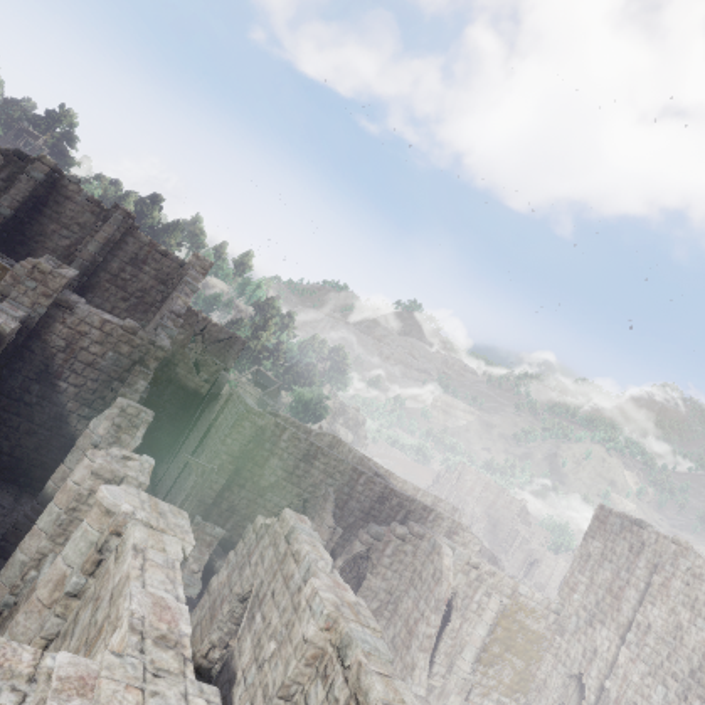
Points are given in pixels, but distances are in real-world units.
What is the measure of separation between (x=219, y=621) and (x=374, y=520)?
15642 millimetres

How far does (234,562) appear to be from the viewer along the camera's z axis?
17.5m

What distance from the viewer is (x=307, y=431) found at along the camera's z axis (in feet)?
128

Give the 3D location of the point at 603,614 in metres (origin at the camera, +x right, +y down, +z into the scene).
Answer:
(13.01, 13.33, 28.35)

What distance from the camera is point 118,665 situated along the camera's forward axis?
5448mm

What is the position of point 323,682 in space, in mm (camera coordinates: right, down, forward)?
(-432, 5603, 9942)

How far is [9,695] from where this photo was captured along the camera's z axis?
455 centimetres

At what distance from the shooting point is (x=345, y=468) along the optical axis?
29814 mm

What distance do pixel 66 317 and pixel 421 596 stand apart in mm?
19377

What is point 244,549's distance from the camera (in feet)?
56.9

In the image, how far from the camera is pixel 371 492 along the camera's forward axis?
30.4 metres

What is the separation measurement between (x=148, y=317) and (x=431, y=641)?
22159 millimetres

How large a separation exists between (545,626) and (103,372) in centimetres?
2566

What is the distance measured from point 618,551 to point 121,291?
30.9m

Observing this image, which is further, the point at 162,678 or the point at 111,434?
the point at 111,434

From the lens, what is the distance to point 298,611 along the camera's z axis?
11.4 metres

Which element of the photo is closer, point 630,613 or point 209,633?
point 209,633

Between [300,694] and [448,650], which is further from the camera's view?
[448,650]

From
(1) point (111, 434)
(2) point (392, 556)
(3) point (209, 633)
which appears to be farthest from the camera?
(2) point (392, 556)

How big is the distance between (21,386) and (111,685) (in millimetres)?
20028

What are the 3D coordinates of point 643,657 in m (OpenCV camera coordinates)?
(13.34, 13.70, 25.14)

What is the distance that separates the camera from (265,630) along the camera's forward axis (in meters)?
13.1

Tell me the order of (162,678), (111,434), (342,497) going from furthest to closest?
(342,497)
(111,434)
(162,678)
